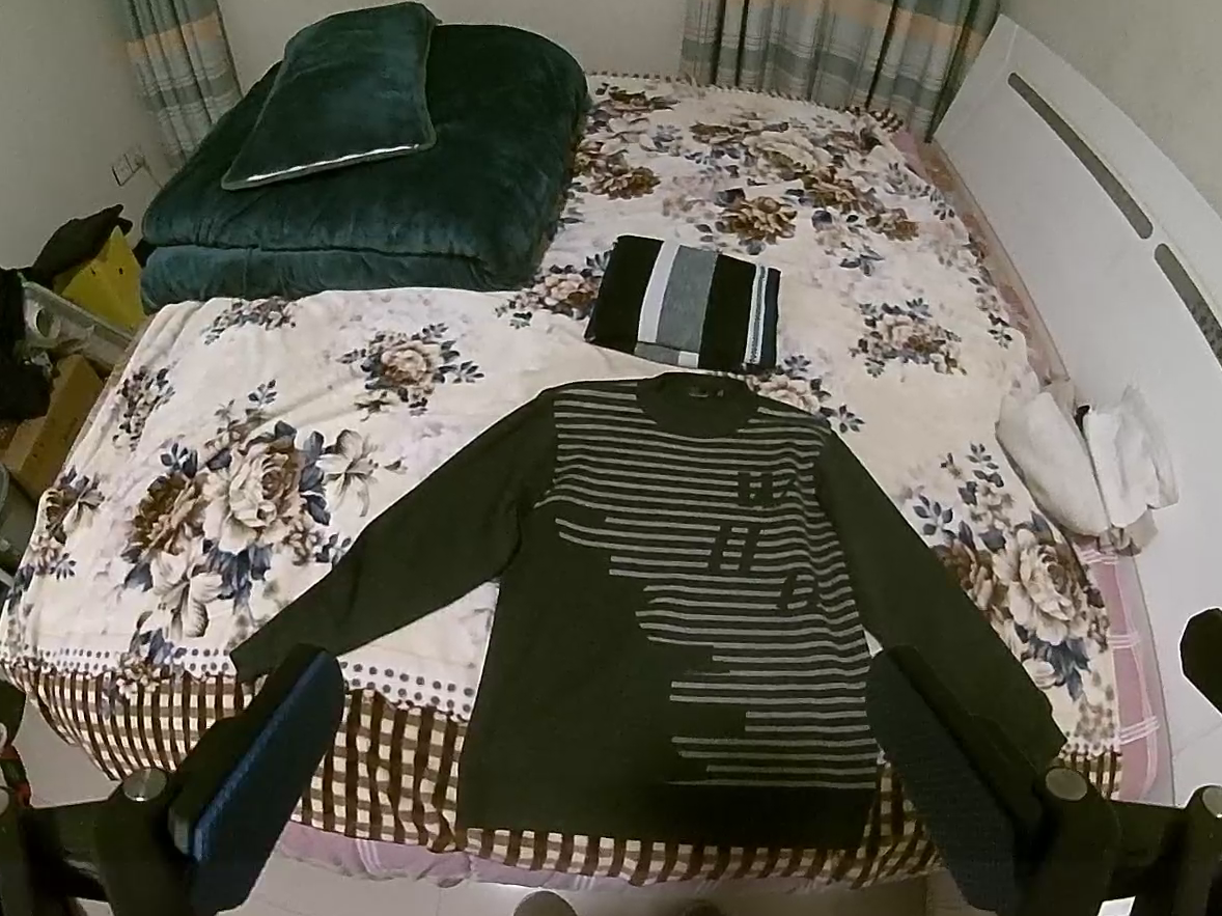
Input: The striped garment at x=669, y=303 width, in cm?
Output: Best guess: 28.4 centimetres.
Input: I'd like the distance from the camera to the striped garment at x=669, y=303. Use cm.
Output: Somewhere near 95.9 centimetres.
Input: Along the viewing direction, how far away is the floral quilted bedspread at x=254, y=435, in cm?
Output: That's 84.8 centimetres.
